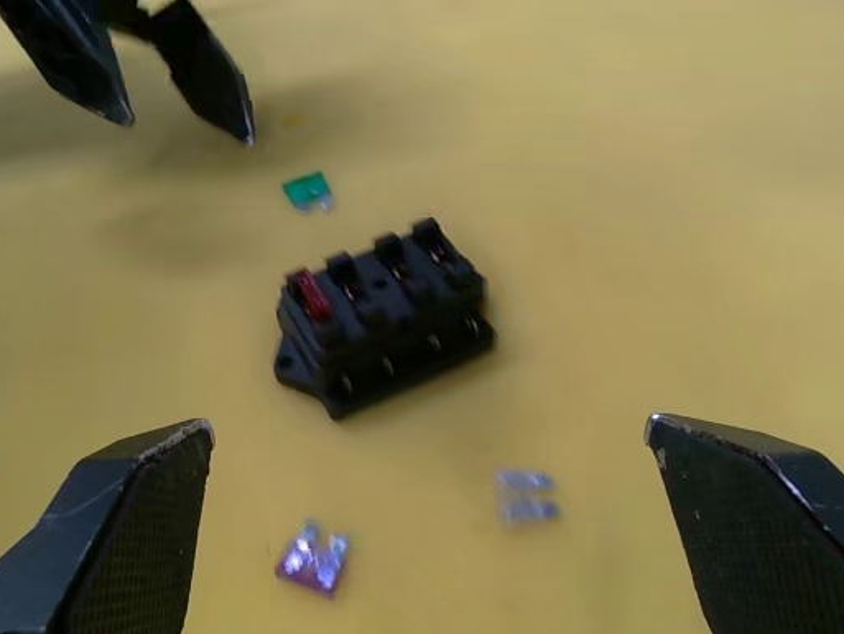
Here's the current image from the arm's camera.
Toward the red fuse at (318, 307), does the purple fuse at (311, 564) need to move up or down in the image?
(A) down (B) up
Answer: B
If a person carried the purple fuse at (311, 564) to the green fuse at (306, 191), would they be moving it farther from the camera or closer to the camera?
(A) farther (B) closer
Answer: A
Would the black fuse box at (392, 315) be narrow enough for fingers opened to 10 cm?
(A) No (B) Yes
Answer: B
To move the red fuse at (318, 307) onto the spot where the black fuse box at (392, 315) is, which way and how far in camera left/right, up/down and forward/back?
(A) right by 2.3 cm / down by 0.2 cm / forward by 0.2 cm (B) left by 2.3 cm / down by 0.2 cm / forward by 0.2 cm
Answer: A
Up or down: where is the purple fuse at (311, 564) in the image relative to the green fuse at (306, 191)?
(A) up (B) down
Answer: B
